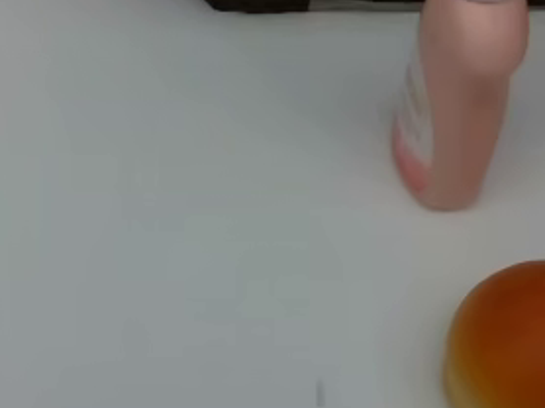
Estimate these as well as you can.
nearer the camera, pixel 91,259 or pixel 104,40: pixel 91,259
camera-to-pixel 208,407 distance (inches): 16.8
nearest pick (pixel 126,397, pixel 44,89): pixel 126,397
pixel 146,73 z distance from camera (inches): 20.5
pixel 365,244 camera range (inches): 18.7
